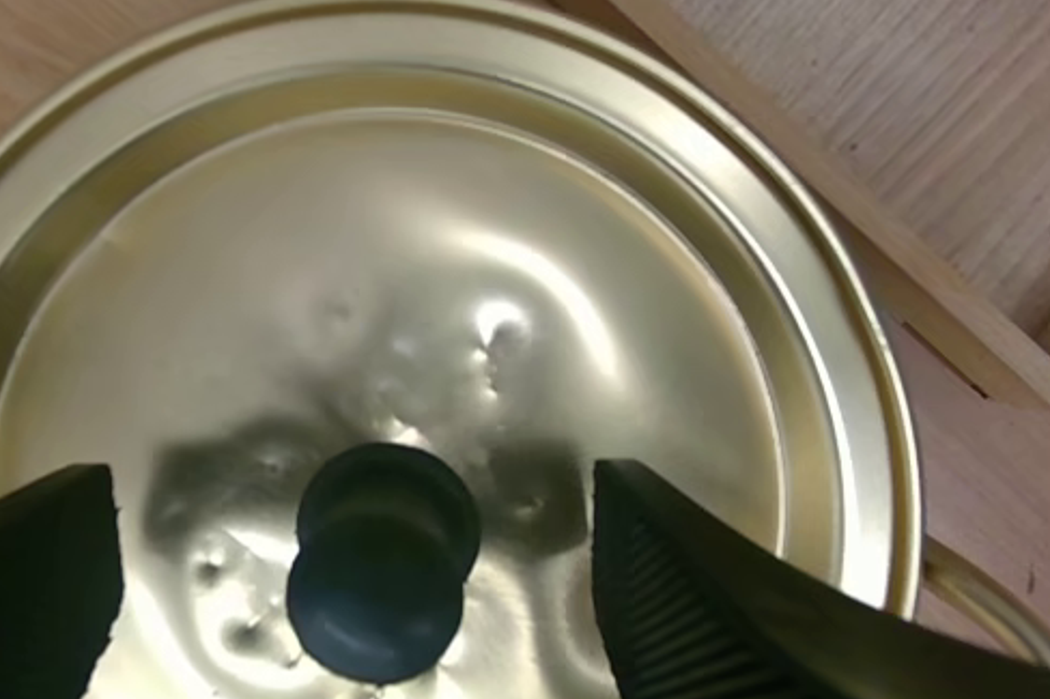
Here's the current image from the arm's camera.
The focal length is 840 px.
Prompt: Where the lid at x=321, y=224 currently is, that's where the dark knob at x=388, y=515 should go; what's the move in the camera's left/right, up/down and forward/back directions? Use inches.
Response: Left by 0.5 inches; up by 1.6 inches; forward by 1.0 inches

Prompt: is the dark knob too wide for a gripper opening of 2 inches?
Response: No

